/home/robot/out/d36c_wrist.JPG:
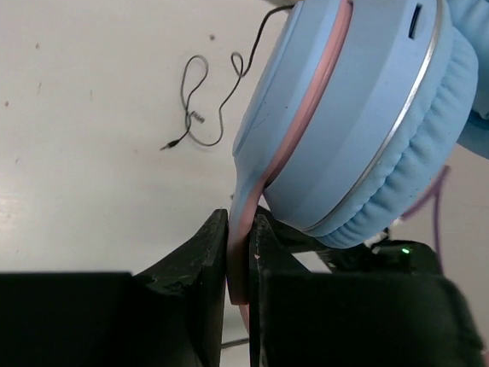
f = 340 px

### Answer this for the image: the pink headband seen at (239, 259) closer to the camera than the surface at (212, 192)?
yes

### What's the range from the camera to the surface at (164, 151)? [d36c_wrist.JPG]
It's 545mm away.

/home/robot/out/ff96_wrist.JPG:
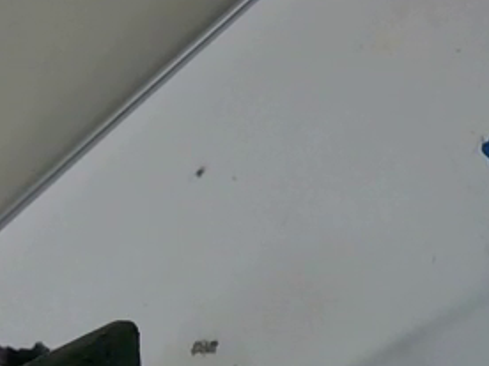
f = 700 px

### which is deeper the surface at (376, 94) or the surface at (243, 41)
The surface at (243, 41) sits farther back.

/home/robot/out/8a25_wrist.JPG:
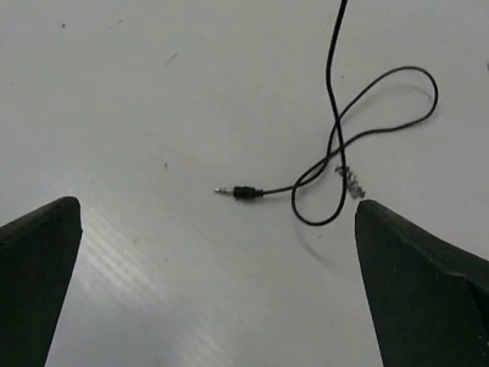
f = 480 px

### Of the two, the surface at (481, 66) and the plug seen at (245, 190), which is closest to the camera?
Going with the plug seen at (245, 190).

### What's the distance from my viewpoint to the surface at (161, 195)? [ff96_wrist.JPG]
667mm or so.

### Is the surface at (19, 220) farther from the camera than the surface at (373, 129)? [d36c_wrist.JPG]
yes

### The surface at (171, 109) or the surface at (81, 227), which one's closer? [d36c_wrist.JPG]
The surface at (81, 227) is closest.

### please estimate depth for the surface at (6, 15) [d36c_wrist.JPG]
That's 439mm.

